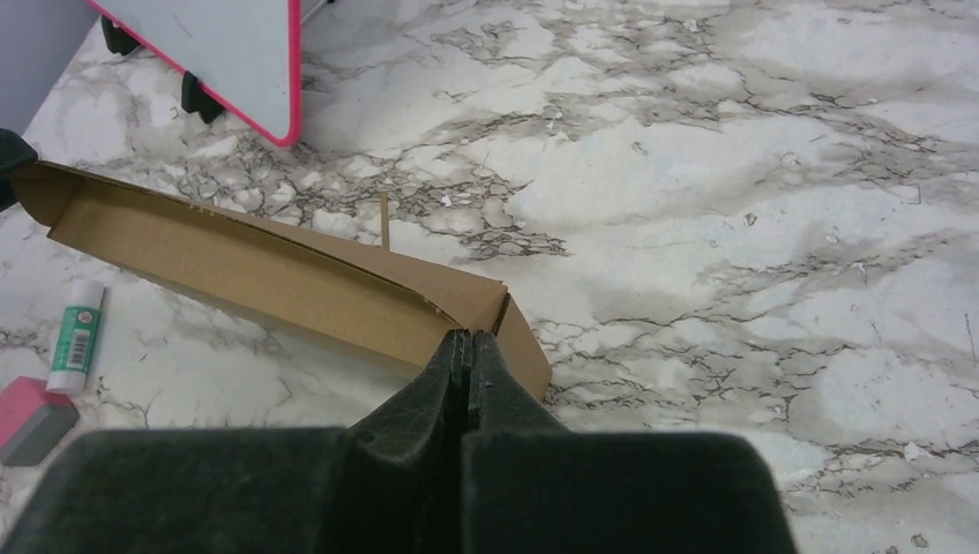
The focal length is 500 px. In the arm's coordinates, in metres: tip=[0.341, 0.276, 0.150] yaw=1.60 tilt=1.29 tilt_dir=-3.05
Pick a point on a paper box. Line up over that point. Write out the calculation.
Paper box: pixel (372, 300)
Where the gripper would land: (545, 413)
Error right in the picture ≈ -0.035 m
Error up in the picture ≈ 0.018 m
Picture right, in the arm's axes = (cos(yaw), sin(yaw)) = (cos(1.60), sin(1.60)) = (-0.029, 1.000)
Picture up, in the arm's axes = (-sin(yaw), cos(yaw)) = (-1.000, -0.029)
Move = error right × picture right + error up × picture up = -0.035 × (-0.029, 1.000) + 0.018 × (-1.000, -0.029) = (-0.017, -0.036) m
New position = tip + move = (0.341, 0.276) + (-0.017, -0.036) = (0.324, 0.240) m
Distance to move = √((-0.017)² + (-0.036)²) = 0.040 m
Lined up to begin with (within 0.02 m)? 0.040 ≥ 0.02, so no
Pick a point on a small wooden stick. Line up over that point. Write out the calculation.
Small wooden stick: pixel (386, 230)
Where the gripper would land: (545, 413)
Error right in the picture ≈ -0.100 m
Error up in the picture ≈ 0.124 m
Picture right, in the arm's axes = (cos(yaw), sin(yaw)) = (cos(1.60), sin(1.60)) = (-0.029, 1.000)
Picture up, in the arm's axes = (-sin(yaw), cos(yaw)) = (-1.000, -0.029)
Move = error right × picture right + error up × picture up = -0.100 × (-0.029, 1.000) + 0.124 × (-1.000, -0.029) = (-0.121, -0.104) m
New position = tip + move = (0.341, 0.276) + (-0.121, -0.104) = (0.220, 0.172) m
Distance to move = √((-0.121)² + (-0.104)²) = 0.160 m
Lined up to begin with (within 0.02 m)? 0.160 ≥ 0.02, so no
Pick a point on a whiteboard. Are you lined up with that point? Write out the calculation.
Whiteboard: pixel (222, 39)
Where the gripper would land: (545, 413)
Error right in the picture ≈ -0.206 m
Error up in the picture ≈ 0.256 m
Picture right, in the arm's axes = (cos(yaw), sin(yaw)) = (cos(1.60), sin(1.60)) = (-0.029, 1.000)
Picture up, in the arm's axes = (-sin(yaw), cos(yaw)) = (-1.000, -0.029)
Move = error right × picture right + error up × picture up = -0.206 × (-0.029, 1.000) + 0.256 × (-1.000, -0.029) = (-0.250, -0.213) m
New position = tip + move = (0.341, 0.276) + (-0.250, -0.213) = (0.091, 0.063) m
Distance to move = √((-0.250)² + (-0.213)²) = 0.328 m
Lined up (within 0.02 m)? 0.328 ≥ 0.02, so no
